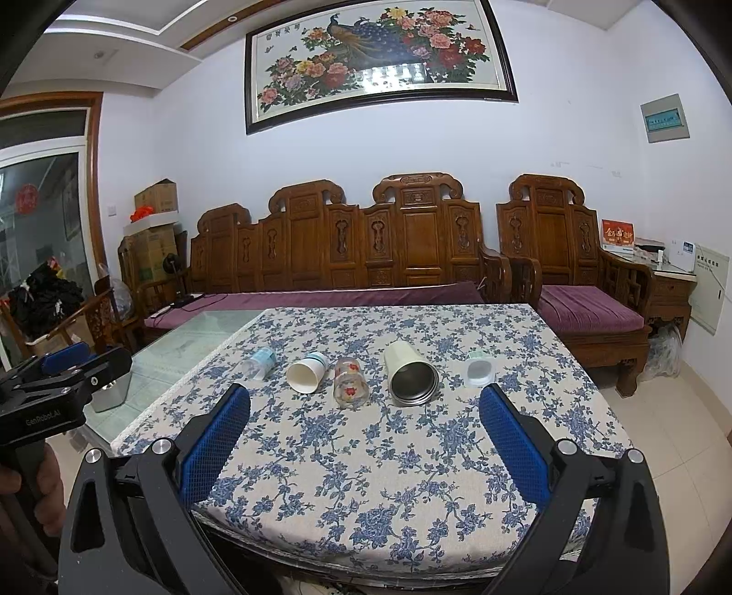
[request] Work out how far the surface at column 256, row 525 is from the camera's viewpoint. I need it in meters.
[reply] approx. 0.27 meters
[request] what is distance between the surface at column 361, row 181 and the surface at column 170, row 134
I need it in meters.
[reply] approx. 1.92 meters
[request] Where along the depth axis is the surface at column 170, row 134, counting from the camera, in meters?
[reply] approx. 1.72 meters
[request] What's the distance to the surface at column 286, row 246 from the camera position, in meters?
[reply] approx. 1.74 meters
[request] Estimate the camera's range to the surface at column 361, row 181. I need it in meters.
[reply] approx. 1.58 meters
